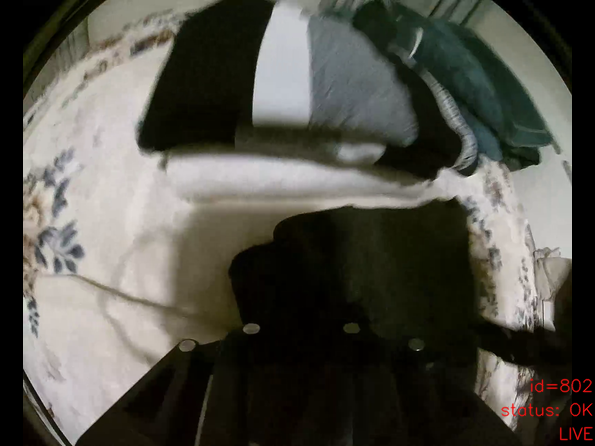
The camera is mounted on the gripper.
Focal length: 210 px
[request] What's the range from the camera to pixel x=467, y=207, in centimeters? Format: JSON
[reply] {"result_cm": 28.7}
